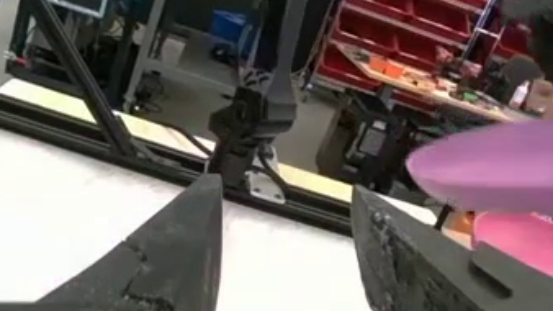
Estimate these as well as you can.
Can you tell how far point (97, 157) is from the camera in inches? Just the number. 25.8
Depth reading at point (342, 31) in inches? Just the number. 150.5
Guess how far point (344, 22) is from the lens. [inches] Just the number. 151.2
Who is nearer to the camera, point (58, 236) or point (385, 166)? point (58, 236)
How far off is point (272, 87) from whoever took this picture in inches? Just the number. 25.2
